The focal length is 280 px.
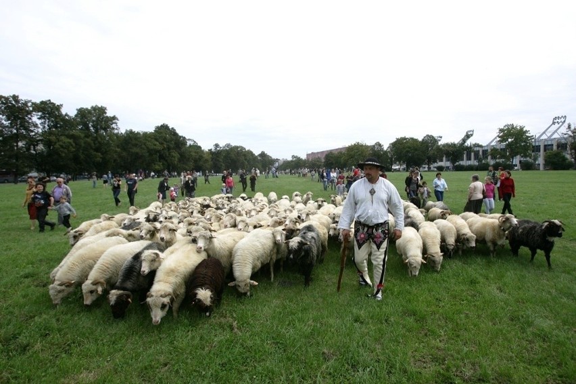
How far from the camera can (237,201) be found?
16.7m

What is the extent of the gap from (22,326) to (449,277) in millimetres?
8689

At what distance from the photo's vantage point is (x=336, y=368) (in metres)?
3.87

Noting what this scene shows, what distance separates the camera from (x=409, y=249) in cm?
697

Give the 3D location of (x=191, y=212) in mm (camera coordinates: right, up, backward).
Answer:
(-4399, -957, -12664)

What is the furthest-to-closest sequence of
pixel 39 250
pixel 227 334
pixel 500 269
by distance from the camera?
pixel 39 250 → pixel 500 269 → pixel 227 334

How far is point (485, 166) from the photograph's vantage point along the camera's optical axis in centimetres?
7588

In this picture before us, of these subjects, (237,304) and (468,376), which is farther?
(237,304)

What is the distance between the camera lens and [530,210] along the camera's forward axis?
14.3 metres

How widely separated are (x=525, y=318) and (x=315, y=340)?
3.72 m

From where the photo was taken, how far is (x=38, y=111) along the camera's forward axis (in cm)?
5391

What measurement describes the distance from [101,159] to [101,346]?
221 feet

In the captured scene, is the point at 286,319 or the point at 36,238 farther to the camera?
the point at 36,238

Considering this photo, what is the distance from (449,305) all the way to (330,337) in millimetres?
2593

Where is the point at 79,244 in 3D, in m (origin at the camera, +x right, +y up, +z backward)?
(-5.37, -1.36, -7.14)

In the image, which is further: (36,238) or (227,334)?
(36,238)

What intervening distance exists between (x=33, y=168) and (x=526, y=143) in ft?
351

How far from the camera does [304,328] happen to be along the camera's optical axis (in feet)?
15.3

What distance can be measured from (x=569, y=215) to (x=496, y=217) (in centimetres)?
693

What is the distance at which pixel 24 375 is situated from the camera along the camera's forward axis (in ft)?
12.6

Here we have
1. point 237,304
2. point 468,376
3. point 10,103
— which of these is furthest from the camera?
point 10,103

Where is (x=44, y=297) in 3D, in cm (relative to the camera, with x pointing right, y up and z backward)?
(-516, -223, -587)

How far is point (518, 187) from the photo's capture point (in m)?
25.9
